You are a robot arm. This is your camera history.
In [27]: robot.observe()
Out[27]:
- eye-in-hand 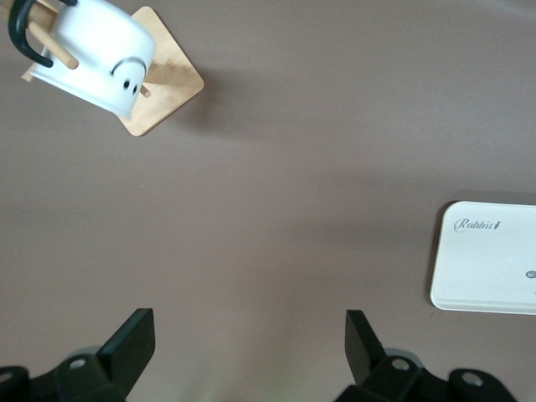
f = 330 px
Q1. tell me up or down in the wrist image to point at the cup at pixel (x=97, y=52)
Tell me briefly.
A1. Needs to go up.

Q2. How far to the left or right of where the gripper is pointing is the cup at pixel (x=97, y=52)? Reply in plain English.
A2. 14.8 cm left to line up with the cup at pixel (x=97, y=52).

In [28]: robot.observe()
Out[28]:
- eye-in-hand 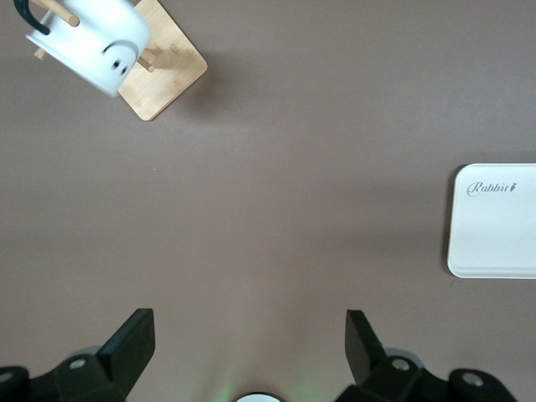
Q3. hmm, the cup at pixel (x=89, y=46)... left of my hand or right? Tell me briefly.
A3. Left, that's it.

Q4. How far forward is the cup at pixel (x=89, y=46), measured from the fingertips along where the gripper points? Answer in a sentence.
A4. That'd be 16.9 cm.

